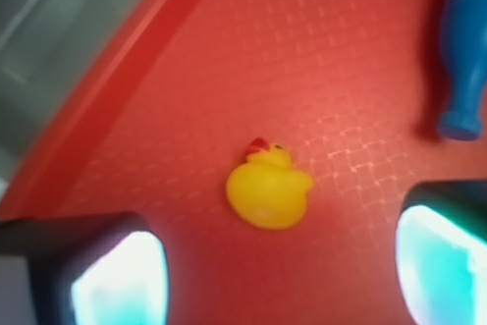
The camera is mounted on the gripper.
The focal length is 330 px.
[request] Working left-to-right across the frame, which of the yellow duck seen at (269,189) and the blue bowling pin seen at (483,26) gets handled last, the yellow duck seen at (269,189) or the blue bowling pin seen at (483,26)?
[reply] the blue bowling pin
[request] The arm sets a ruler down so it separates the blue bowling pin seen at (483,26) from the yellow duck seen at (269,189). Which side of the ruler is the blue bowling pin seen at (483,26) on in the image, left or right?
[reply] right
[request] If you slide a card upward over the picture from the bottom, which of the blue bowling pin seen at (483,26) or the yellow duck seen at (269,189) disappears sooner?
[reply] the yellow duck
